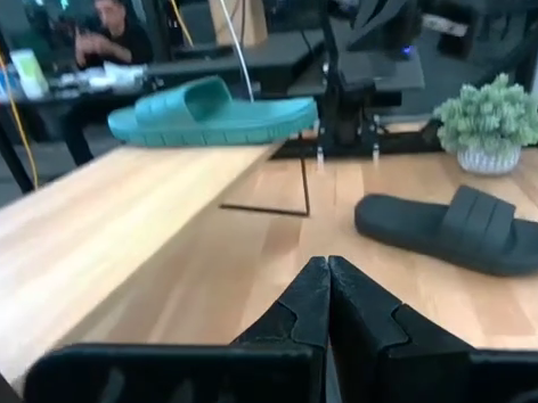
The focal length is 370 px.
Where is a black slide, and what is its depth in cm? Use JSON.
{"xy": [466, 232], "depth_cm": 40.5}
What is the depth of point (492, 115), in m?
0.537
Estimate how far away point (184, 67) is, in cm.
104.9
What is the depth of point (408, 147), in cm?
71.4
